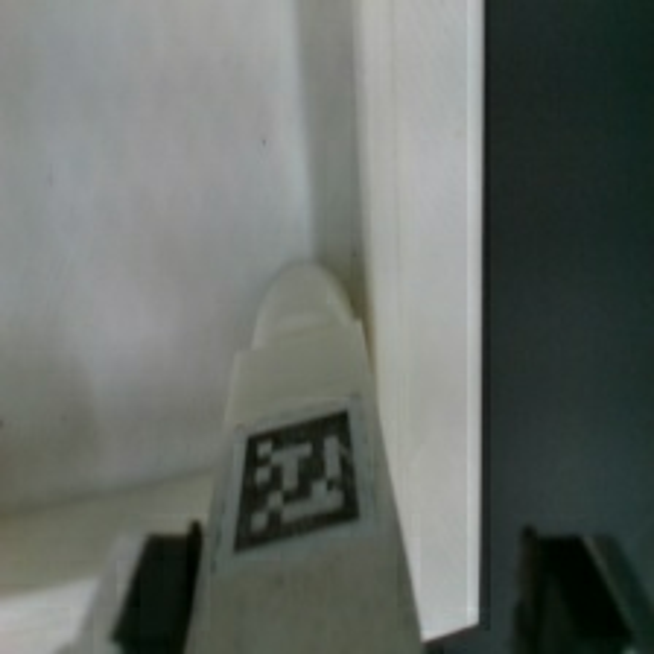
Between the leg @ <302, 468> and the surface at <36, 605>, which is further from where the shot was taken? Answer in a sentence. Depth comparison of the surface at <36, 605> and the leg @ <302, 468>: the farther is the surface at <36, 605>.
From this vantage point, how far off is the surface at <229, 226>? Use inches. Round it. Answer in a sentence. The camera is separated from the surface at <229, 226> by 5 in.
How far back from the lens is the surface at <220, 56>? Use inches. Round it. Answer in a sentence. The camera sees the surface at <220, 56> at a depth of 5 in.
Camera-to-surface at <553, 284> range? Use inches. Round it. Answer in a sentence. The image puts the surface at <553, 284> at a depth of 6 in.
